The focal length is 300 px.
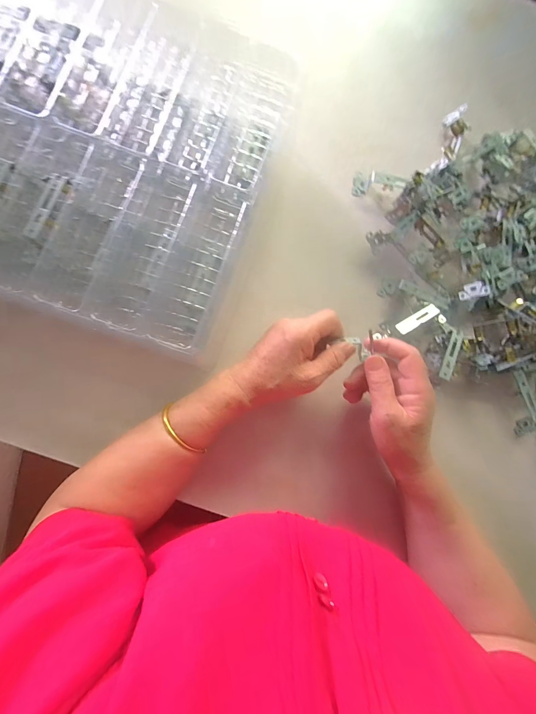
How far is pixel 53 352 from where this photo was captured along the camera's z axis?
0.389 meters

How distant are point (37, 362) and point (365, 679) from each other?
0.453 meters

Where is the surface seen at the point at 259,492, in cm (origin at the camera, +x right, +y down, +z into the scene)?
(-1.0, 16.0, 35.5)

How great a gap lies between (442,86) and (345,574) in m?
0.630

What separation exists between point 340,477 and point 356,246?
0.311m

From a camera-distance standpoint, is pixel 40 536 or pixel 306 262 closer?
pixel 40 536

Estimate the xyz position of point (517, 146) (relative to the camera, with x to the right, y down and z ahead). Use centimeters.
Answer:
(36.9, -31.2, 44.7)

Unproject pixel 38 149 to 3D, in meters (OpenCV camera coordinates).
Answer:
(-0.231, -0.208, 0.304)

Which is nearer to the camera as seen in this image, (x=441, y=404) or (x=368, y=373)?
(x=368, y=373)

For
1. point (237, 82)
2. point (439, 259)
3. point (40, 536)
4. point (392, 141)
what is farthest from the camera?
point (392, 141)

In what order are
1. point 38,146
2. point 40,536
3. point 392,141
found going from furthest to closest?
point 392,141
point 38,146
point 40,536

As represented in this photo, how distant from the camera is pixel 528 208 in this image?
427 millimetres

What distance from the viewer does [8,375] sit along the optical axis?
0.391 m

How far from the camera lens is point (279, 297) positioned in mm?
396

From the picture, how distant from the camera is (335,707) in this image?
0.523ft

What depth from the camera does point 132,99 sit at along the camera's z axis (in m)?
0.325

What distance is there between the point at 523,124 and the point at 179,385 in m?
0.661

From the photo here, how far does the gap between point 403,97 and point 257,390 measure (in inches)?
19.25

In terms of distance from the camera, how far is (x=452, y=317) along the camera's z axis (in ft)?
1.364

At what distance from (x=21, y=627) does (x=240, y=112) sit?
466 mm

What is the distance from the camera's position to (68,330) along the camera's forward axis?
0.388 m

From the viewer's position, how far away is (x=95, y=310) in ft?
0.964

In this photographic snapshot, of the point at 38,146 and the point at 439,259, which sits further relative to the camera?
the point at 439,259
